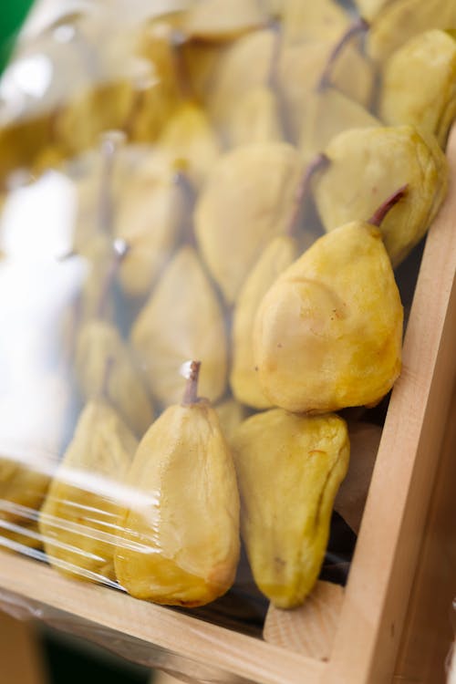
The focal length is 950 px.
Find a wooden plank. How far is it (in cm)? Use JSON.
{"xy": [307, 623], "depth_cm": 33.1}
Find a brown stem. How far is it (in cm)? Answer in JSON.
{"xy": [108, 181], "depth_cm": 46.1}
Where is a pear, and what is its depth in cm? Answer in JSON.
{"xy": [181, 509], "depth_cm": 34.3}
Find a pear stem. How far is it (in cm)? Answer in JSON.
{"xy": [305, 189], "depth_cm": 38.2}
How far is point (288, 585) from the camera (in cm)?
32.9
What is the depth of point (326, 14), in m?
0.436
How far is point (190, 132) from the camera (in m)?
0.450
